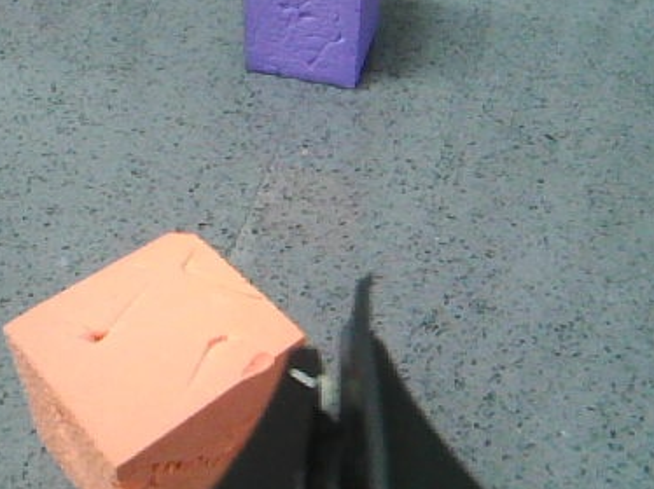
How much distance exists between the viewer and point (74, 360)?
238 mm

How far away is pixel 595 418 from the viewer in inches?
11.97

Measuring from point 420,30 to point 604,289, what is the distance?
0.197m

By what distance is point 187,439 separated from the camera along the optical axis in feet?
0.764

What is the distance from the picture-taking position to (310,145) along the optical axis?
1.310 ft

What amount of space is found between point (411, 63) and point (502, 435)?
0.731ft

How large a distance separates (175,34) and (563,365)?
272mm

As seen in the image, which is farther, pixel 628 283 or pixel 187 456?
pixel 628 283

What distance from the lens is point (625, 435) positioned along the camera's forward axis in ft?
0.983

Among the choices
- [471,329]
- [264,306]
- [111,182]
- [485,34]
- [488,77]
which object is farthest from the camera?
[485,34]

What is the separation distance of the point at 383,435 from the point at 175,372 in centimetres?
15.6

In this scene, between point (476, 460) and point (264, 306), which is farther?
point (476, 460)

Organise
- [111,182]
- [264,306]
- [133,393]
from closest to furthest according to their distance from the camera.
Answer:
[133,393] < [264,306] < [111,182]

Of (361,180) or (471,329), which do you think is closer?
(471,329)

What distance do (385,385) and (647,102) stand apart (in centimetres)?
37.9

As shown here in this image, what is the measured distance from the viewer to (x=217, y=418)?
0.780 feet

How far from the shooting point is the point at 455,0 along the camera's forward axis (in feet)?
1.639

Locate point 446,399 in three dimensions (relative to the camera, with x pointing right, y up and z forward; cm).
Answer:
(4.2, -5.4, 30.7)

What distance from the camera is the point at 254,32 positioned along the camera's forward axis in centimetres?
42.3

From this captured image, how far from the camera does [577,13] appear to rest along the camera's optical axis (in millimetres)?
495

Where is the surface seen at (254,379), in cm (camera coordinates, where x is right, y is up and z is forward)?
(-2.0, -3.7, 24.0)

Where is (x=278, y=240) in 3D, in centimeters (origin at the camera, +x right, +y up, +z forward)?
(-2.0, 0.2, 35.6)

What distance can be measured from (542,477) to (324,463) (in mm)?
211
